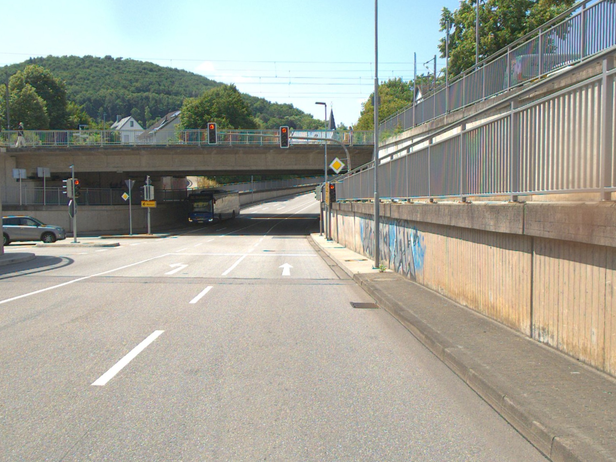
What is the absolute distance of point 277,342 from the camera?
8231 millimetres

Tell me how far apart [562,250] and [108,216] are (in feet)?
164

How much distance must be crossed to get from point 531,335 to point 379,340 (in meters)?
1.87

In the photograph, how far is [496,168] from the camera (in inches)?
361

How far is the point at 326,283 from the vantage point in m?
16.1

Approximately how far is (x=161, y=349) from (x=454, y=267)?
18.2 feet

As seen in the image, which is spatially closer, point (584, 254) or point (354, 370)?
point (584, 254)

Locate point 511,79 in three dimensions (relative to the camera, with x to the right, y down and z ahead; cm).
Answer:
(586, -416, 1905)

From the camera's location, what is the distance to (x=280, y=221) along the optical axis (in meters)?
69.7

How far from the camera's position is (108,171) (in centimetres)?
5178

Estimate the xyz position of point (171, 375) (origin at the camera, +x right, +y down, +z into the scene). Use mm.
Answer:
(-1373, 1382, 6662)

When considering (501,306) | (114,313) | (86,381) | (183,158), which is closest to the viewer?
(86,381)

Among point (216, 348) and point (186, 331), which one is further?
point (186, 331)

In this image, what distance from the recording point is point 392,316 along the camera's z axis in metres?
10.7

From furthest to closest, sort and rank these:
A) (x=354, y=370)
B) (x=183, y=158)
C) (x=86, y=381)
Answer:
(x=183, y=158), (x=354, y=370), (x=86, y=381)

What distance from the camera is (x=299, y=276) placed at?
59.6 ft

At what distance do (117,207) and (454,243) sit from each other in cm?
4638

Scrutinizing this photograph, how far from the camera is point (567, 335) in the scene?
681 cm

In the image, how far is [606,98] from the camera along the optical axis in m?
6.04

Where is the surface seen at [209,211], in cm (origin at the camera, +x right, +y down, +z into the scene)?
(-952, -176, 6398)

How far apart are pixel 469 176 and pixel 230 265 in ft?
41.1

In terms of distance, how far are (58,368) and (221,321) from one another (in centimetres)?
348

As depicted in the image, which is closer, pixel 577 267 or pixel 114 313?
pixel 577 267
